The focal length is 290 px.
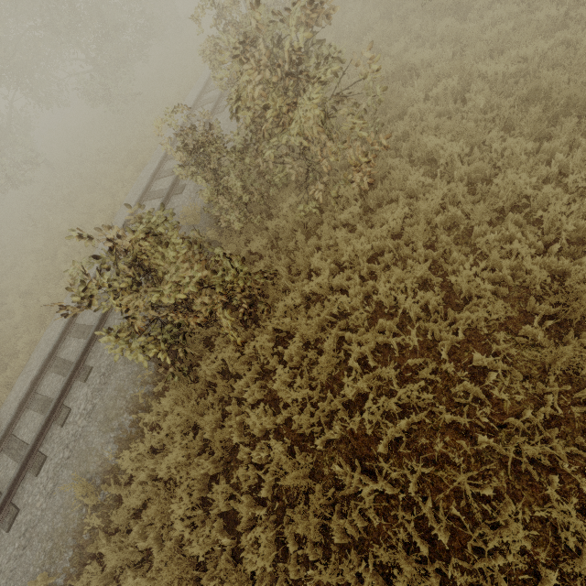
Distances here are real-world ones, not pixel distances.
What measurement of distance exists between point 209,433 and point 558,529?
5.26 meters

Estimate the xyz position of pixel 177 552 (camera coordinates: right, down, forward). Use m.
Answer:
(-2.02, 4.53, 5.11)

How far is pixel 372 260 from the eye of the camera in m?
6.24

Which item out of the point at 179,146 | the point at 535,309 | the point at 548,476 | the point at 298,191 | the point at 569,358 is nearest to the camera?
the point at 548,476

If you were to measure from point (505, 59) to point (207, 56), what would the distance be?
22.9 ft

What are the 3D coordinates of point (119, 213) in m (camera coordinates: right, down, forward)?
(-6.83, -3.12, 11.53)

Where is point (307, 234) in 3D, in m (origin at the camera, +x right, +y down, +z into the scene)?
(0.36, -1.47, 7.40)

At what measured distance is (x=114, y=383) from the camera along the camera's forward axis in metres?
7.12

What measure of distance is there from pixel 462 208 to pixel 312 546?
629 cm

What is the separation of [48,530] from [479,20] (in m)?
15.8

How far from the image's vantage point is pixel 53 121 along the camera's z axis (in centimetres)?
2788

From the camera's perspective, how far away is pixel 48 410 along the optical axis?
23.4 ft

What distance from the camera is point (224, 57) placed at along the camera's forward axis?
569 centimetres

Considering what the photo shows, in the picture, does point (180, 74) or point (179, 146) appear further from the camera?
point (180, 74)

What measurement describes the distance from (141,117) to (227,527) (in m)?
19.0

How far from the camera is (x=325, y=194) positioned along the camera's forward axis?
726 cm

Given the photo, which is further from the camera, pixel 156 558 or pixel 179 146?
pixel 179 146

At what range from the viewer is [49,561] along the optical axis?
18.6ft

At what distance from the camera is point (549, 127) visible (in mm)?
5871

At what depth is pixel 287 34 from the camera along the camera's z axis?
561cm

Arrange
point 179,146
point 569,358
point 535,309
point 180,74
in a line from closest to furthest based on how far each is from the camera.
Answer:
point 569,358, point 535,309, point 179,146, point 180,74

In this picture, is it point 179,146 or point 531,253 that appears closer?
point 531,253

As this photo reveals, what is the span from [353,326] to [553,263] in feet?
10.7
